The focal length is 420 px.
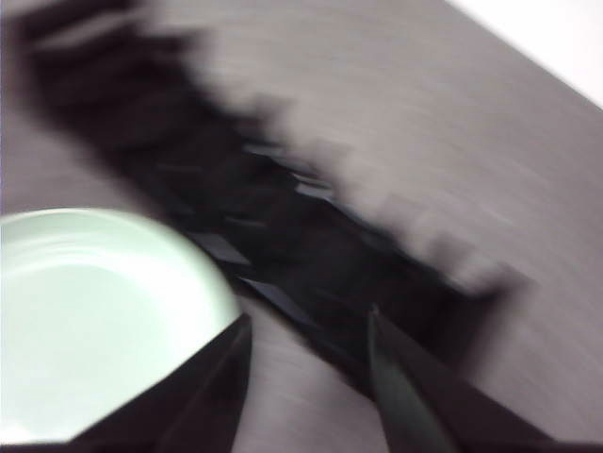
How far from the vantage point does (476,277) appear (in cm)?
38.3

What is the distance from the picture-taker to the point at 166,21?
430 mm

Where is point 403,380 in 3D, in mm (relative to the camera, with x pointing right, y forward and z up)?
(19, 86, -32)

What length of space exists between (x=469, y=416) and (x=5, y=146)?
1.247 ft

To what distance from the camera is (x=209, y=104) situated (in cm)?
37.9

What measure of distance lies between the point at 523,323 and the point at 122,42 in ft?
1.426

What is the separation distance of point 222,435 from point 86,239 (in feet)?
0.839

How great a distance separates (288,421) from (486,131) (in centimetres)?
37.2

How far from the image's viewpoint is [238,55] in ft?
1.436

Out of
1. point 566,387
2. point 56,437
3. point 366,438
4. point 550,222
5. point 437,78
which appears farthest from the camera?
point 437,78

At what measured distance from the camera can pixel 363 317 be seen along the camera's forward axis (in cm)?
31.6

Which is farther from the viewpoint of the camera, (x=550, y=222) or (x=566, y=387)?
(x=550, y=222)

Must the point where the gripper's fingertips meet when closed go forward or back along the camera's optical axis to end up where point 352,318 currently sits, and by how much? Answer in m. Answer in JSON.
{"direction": "forward", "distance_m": 0.186}

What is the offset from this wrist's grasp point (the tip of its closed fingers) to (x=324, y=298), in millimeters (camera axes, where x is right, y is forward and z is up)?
(11, 195, -25)

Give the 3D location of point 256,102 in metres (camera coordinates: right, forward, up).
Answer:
(-0.051, 0.412, 0.119)

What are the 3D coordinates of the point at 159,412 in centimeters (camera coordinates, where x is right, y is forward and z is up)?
(-2.6, 7.4, -3.3)

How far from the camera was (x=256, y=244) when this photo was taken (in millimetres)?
309

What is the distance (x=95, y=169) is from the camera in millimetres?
339

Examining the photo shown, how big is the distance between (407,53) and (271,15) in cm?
16.5

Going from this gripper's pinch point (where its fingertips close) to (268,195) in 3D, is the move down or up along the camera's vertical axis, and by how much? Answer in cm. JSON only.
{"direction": "up", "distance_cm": 5.3}

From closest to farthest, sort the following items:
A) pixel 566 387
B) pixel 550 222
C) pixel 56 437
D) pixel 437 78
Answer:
pixel 56 437 < pixel 566 387 < pixel 550 222 < pixel 437 78

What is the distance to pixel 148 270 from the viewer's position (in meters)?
0.304

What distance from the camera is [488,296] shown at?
1.063ft

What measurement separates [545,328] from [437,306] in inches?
4.59

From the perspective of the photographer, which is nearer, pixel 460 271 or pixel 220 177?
pixel 220 177

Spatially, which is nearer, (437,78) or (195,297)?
(195,297)

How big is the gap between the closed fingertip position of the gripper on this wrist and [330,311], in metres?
0.188
